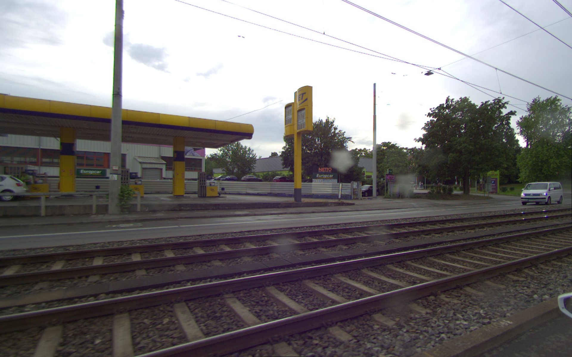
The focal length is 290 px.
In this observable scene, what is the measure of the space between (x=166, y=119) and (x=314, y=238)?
46.3 feet

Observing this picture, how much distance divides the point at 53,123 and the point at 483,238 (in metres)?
22.8

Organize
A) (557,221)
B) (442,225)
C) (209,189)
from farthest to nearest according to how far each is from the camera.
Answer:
(209,189)
(557,221)
(442,225)

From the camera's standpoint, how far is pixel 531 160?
51.8m

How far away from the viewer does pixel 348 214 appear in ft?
55.2

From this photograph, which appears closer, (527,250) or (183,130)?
(527,250)

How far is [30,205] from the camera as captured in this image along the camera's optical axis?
1468cm

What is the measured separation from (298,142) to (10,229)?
52.8 ft

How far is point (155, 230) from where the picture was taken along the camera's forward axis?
10.5 m

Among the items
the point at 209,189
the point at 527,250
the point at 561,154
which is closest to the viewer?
the point at 527,250

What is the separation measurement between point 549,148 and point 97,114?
2600 inches

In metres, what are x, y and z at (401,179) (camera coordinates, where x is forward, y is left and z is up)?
(40.68, -15.71, 0.15)

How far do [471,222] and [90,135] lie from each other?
84.8 ft

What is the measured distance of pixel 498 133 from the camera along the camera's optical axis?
1296 inches

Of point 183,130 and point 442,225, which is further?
point 183,130

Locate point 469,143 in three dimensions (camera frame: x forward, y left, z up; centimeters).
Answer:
(3281, -2022, 398)

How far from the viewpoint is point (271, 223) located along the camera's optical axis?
40.4ft

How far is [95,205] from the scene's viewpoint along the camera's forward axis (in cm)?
1482

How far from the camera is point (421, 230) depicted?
9.43 m

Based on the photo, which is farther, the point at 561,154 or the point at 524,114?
the point at 524,114

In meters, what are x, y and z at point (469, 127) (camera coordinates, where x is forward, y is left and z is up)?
(32.69, -20.23, 5.73)

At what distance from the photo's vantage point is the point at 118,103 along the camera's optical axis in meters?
15.0

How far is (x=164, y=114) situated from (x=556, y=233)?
65.8ft
